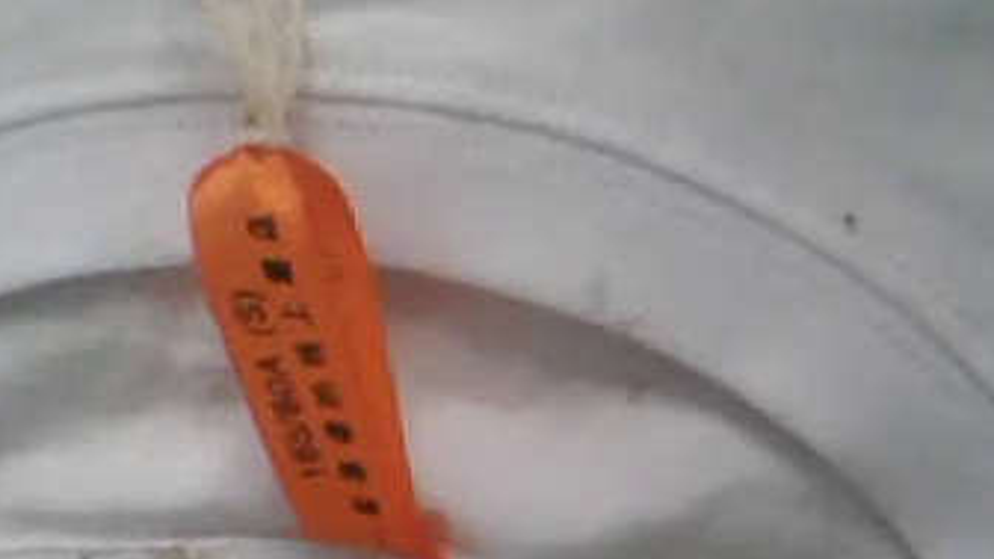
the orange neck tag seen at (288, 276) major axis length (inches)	1.9
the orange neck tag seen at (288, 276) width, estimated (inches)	0.6
